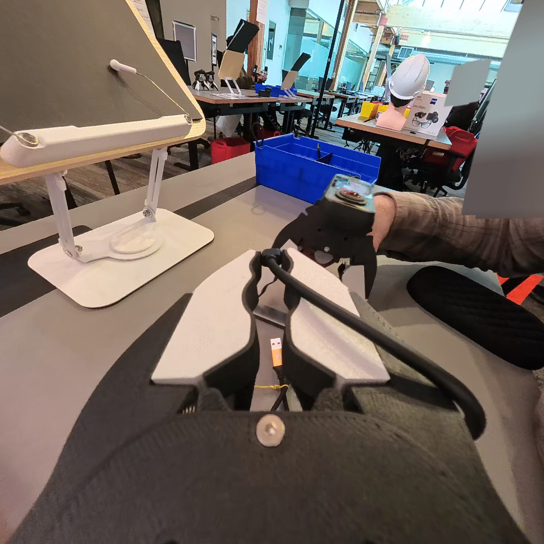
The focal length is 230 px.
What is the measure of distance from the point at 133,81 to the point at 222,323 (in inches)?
14.29

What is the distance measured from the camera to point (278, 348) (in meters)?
0.25

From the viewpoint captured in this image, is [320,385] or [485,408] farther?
[485,408]

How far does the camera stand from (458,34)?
469.9 cm

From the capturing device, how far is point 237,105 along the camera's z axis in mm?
2374

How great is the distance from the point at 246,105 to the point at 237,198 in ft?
8.29

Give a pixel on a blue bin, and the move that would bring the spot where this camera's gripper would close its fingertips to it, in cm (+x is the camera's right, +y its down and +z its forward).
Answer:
(315,167), offset (9.9, -22.7, 38.0)

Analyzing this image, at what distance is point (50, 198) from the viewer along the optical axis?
0.25m

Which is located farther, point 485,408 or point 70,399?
point 485,408

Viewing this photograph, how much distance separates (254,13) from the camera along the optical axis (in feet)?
11.01

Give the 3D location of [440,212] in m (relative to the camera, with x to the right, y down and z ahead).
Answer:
(0.247, -0.086, 0.334)

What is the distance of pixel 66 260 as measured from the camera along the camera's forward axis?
326mm

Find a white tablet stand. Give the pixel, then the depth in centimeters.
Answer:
(118, 259), 33.5 centimeters

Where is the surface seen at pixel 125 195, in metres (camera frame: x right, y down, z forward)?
(-0.317, -0.165, 0.494)

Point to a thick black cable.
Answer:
(353, 318)

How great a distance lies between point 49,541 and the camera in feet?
0.12

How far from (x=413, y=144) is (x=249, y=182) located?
4.832 feet

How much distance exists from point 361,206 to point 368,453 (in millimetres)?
161

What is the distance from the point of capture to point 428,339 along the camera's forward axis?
31.0cm

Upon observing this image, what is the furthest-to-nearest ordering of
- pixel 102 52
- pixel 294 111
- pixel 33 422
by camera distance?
pixel 294 111, pixel 102 52, pixel 33 422
